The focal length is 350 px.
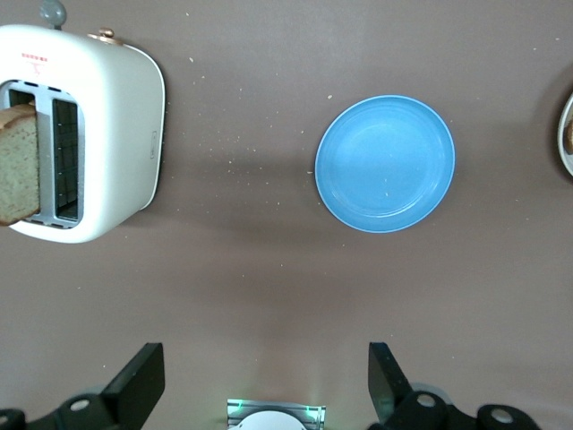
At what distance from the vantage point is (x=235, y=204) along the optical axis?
543 millimetres

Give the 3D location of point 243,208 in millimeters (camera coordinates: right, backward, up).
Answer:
(-72, -544, 17)

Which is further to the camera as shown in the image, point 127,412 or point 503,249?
point 503,249

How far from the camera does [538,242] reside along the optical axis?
0.555 m

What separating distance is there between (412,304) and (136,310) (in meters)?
0.485

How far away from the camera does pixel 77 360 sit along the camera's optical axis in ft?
2.152

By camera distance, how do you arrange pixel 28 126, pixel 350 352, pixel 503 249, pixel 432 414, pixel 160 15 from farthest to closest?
pixel 350 352 > pixel 503 249 > pixel 160 15 > pixel 28 126 > pixel 432 414

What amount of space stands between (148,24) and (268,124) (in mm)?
204

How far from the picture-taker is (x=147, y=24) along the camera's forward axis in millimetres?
458

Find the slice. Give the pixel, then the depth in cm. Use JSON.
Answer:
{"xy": [18, 161], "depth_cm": 33.5}

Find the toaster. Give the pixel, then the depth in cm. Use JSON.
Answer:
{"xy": [108, 117], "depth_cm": 35.1}

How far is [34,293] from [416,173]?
675 millimetres

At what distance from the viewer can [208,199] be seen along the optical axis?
1.773 feet

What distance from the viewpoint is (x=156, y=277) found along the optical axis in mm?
590

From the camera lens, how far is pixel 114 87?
0.351 metres

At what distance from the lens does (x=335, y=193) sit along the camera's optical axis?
521 millimetres

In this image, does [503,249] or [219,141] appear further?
[503,249]

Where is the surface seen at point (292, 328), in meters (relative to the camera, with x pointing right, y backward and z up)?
(0.005, -0.620, -0.196)

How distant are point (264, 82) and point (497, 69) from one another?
1.047ft
